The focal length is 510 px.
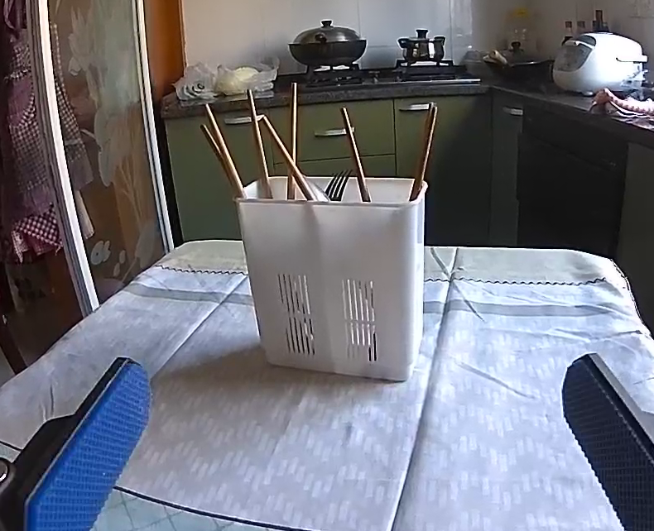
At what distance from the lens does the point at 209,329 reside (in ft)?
1.683

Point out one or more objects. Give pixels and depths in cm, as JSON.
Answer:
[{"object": "fork", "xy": [339, 184], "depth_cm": 41.6}]

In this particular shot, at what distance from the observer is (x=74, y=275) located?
1.042 meters

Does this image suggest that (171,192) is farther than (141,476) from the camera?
Yes

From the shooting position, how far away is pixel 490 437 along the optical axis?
0.340 metres

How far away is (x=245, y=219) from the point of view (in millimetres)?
386

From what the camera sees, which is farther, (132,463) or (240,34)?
(240,34)

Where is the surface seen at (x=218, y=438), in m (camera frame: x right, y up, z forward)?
(-0.083, -0.132, 0.366)

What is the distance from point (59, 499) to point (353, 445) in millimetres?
297

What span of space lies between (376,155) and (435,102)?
0.989ft

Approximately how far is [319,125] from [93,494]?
184.0 centimetres

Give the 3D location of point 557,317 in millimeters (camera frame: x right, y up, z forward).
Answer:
(229, -55, 473)

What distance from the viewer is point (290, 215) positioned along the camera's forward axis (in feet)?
1.217

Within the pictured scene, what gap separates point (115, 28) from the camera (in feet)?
4.390

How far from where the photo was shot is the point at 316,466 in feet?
1.100

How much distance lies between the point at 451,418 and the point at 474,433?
23 millimetres

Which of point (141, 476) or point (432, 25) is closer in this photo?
point (141, 476)

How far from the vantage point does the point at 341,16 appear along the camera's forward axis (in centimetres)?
215.9
